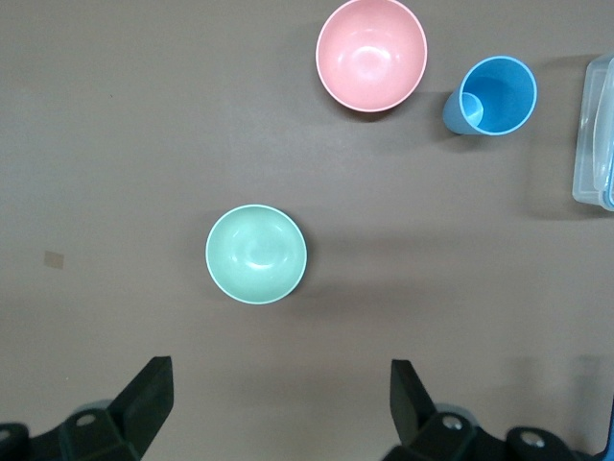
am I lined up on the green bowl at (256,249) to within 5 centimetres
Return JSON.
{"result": false}
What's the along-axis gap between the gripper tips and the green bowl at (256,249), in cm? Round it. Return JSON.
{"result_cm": 38}
